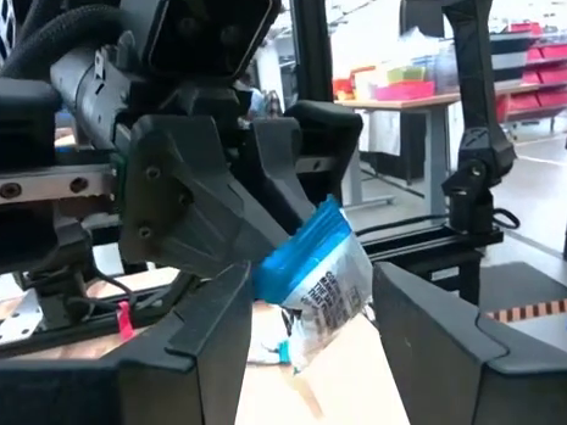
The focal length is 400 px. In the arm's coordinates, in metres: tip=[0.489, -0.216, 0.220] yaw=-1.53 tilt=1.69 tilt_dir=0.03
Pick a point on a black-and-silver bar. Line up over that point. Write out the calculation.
Black-and-silver bar: at (83, 180)
Where the gripper would land: (314, 278)
Offset right in the image ≈ -0.075 m
Offset up in the image ≈ 0.031 m
Image right, in the arm's axes = (cos(yaw), sin(yaw)) = (cos(-1.53), sin(-1.53)) = (0.041, -0.999)
Image up, in the arm's axes = (-sin(yaw), cos(yaw)) = (0.999, 0.041)
Move = offset right · image right + offset up · image up = -0.075 · (0.041, -0.999) + 0.031 · (0.999, 0.041) = (0.028, 0.076) m
Target = tip + move = (0.489, -0.216) + (0.028, 0.076) = (0.517, -0.140) m
Distance to move = √(0.028² + 0.076²) = 0.081 m
Already lined up (within 0.02 m)? 0.081 ≥ 0.02, so no
